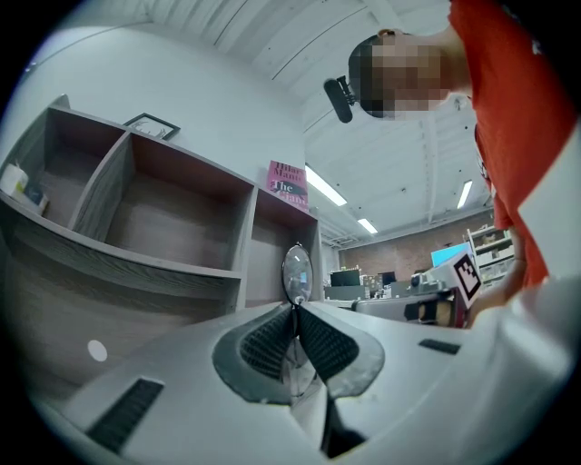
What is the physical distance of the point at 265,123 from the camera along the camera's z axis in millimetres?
642

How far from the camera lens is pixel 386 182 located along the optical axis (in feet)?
7.553

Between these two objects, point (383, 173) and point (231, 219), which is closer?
point (231, 219)

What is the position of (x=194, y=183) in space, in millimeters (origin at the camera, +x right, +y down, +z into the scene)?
(-239, -123, 286)

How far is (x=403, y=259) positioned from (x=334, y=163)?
376.5 cm

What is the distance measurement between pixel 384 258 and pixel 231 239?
495.7 centimetres

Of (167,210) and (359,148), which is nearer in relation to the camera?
(167,210)

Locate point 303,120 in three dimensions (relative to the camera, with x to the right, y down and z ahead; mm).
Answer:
(155, -1432, 1448)

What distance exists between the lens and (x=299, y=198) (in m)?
0.494

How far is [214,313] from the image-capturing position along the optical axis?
27.9 cm

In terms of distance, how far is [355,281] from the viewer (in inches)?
84.39

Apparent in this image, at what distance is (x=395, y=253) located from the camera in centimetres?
379.9

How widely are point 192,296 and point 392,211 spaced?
419.4 centimetres

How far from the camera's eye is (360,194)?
273.6 cm

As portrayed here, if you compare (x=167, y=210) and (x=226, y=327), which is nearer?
(x=226, y=327)

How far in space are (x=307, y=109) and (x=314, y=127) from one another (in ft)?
0.871

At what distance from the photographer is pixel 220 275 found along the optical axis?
212 millimetres
